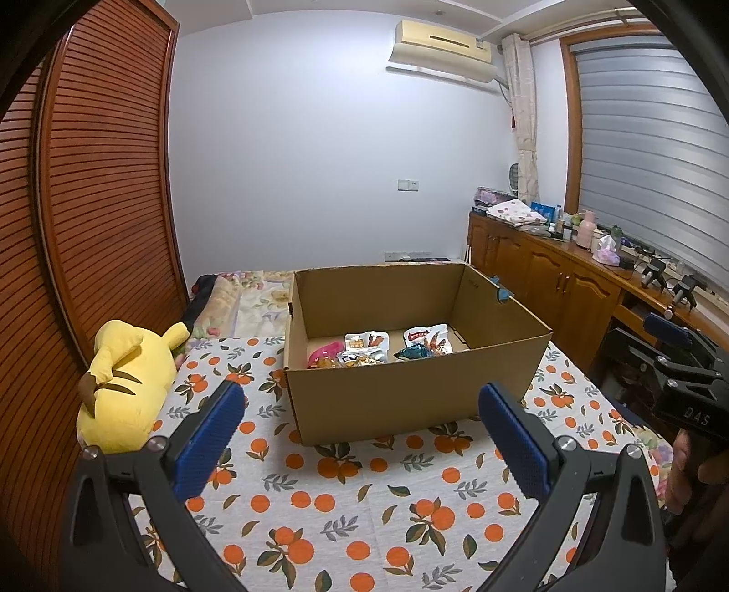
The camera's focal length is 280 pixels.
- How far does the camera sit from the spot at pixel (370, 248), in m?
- 2.24 m
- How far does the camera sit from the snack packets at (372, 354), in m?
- 0.40 m
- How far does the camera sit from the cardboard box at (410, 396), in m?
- 0.27 m
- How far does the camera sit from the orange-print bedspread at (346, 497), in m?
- 0.23 m
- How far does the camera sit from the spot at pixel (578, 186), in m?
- 1.40 m
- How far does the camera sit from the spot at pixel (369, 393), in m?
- 0.25 m
